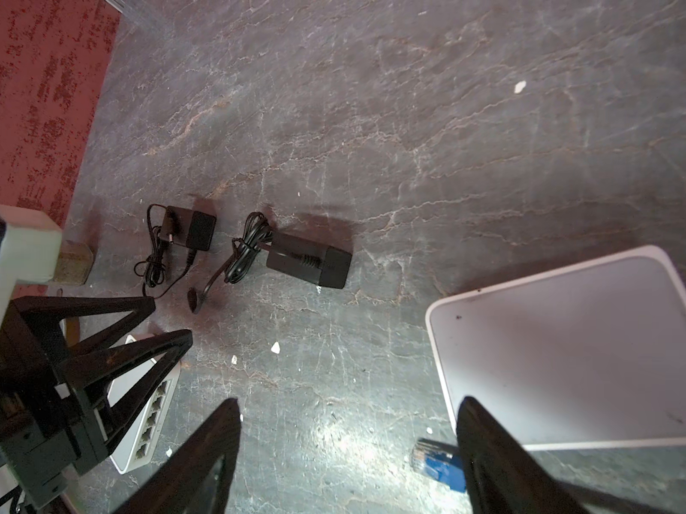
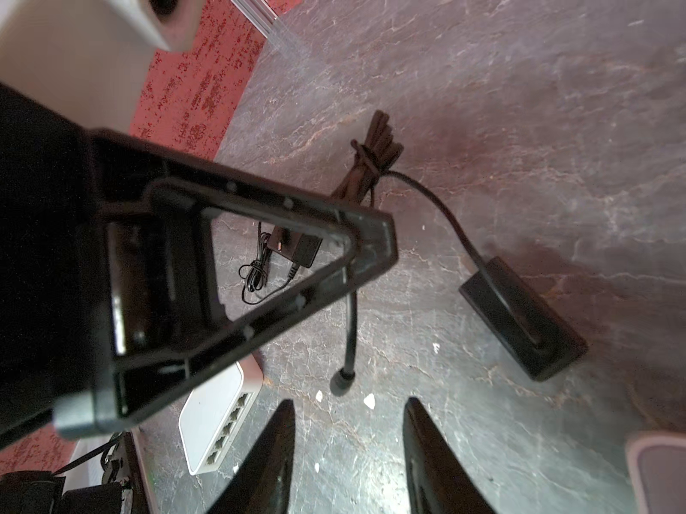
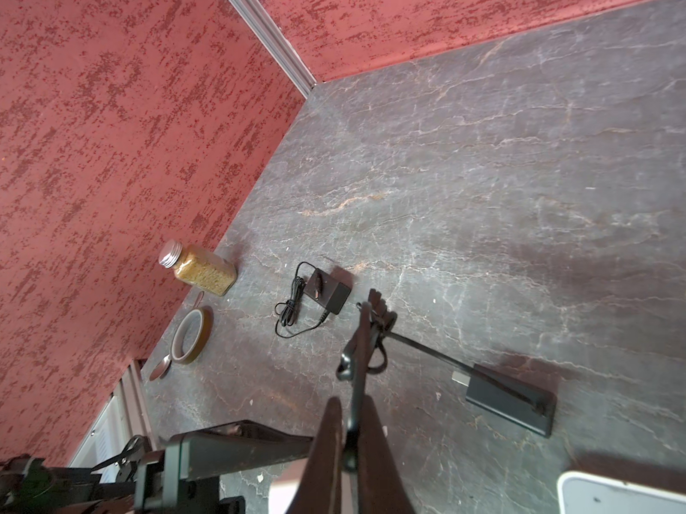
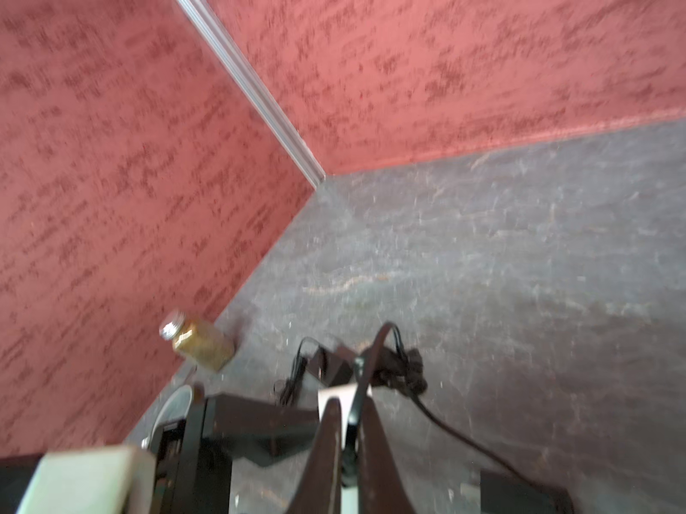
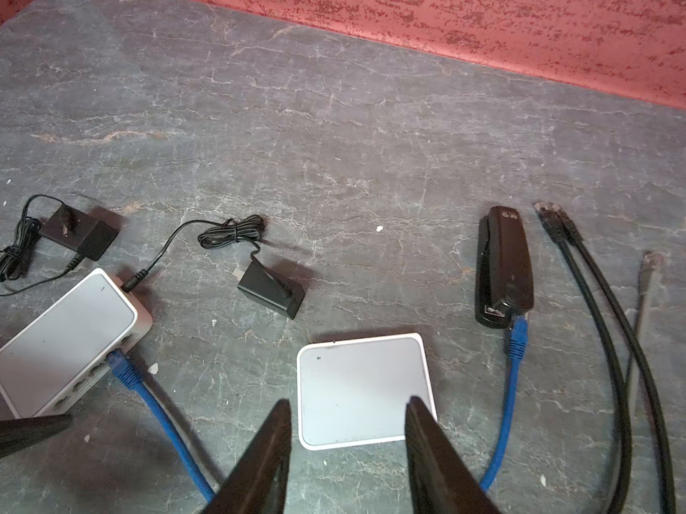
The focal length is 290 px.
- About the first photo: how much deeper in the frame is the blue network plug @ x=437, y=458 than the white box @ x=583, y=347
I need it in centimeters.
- Depth difference is 3.6 centimeters.
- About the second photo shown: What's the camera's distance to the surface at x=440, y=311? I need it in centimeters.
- Approximately 18.7 centimeters.
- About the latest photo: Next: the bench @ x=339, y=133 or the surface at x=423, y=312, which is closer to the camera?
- That's the surface at x=423, y=312.
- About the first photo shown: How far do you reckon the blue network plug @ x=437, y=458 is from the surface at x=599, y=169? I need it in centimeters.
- Around 16.9 centimeters.
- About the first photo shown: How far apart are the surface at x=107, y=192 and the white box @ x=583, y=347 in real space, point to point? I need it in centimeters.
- Best guess: 56.3 centimeters.
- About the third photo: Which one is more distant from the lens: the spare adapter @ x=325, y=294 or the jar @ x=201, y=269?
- The jar is the farther one.
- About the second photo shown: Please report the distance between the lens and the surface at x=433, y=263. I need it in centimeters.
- The camera is 20.0 centimeters from the surface at x=433, y=263.
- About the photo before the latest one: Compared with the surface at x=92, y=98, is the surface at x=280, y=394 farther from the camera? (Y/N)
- N
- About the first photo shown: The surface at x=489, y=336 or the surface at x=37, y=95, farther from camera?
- Farther: the surface at x=37, y=95
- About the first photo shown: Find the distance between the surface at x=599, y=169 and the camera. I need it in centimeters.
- It's roughly 14.9 centimeters from the lens.
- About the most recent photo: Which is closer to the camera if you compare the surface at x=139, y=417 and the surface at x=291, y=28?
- The closer one is the surface at x=139, y=417.
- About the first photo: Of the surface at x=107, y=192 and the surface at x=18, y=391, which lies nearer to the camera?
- the surface at x=18, y=391
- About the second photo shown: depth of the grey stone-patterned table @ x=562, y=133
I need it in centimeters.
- The grey stone-patterned table @ x=562, y=133 sits about 17.0 centimeters away.
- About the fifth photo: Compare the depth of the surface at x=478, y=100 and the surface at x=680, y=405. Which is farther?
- The surface at x=478, y=100, by depth.
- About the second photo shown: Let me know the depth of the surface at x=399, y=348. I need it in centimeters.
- 19.9 centimeters.
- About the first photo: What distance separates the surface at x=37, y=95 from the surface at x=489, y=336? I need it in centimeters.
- Estimated: 75.3 centimeters.
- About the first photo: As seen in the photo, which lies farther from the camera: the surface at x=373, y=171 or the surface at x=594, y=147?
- It would be the surface at x=373, y=171.
